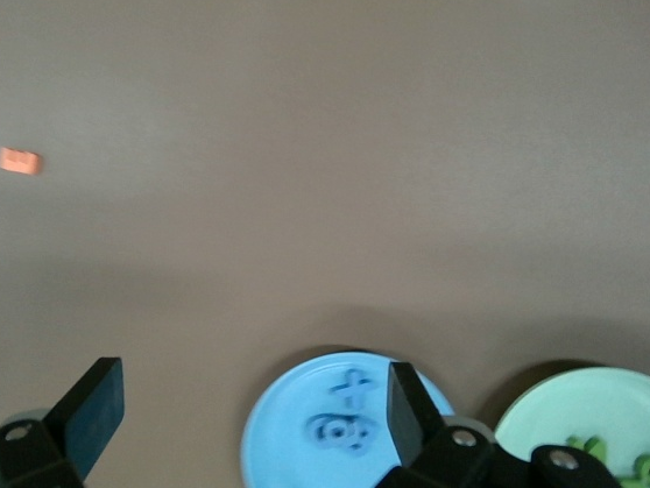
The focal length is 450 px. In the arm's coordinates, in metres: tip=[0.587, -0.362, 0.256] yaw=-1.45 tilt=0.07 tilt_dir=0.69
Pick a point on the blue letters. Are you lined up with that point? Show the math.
Blue letters: at (352, 418)
Where the gripper would land: (285, 272)
Gap right in the image ≈ 0.061 m
Gap up in the image ≈ -0.136 m
Image right, in the arm's axes = (cos(yaw), sin(yaw)) = (cos(-1.45), sin(-1.45)) = (0.121, -0.993)
Image up, in the arm's axes = (-sin(yaw), cos(yaw)) = (0.993, 0.121)
Move = gap right · image right + gap up · image up = 0.061 · (0.121, -0.993) + (-0.136) · (0.993, 0.121) = (-0.128, -0.077) m
Target = tip + move = (0.587, -0.362) + (-0.128, -0.077) = (0.459, -0.439) m
Length of the move = √((-0.128)² + (-0.077)²) = 0.149 m
Lined up (within 0.02 m)? 0.149 ≥ 0.02, so no
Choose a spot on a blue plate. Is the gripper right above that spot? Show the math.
Blue plate: at (281, 443)
Where the gripper would land: (285, 272)
Gap right in the image ≈ -0.006 m
Gap up in the image ≈ -0.162 m
Image right, in the arm's axes = (cos(yaw), sin(yaw)) = (cos(-1.45), sin(-1.45)) = (0.121, -0.993)
Image up, in the arm's axes = (-sin(yaw), cos(yaw)) = (0.993, 0.121)
Move = gap right · image right + gap up · image up = -0.006 · (0.121, -0.993) + (-0.162) · (0.993, 0.121) = (-0.162, -0.014) m
Target = tip + move = (0.587, -0.362) + (-0.162, -0.014) = (0.425, -0.376) m
Length of the move = √((-0.162)² + (-0.014)²) = 0.163 m
Lined up (within 0.02 m)? 0.163 ≥ 0.02, so no
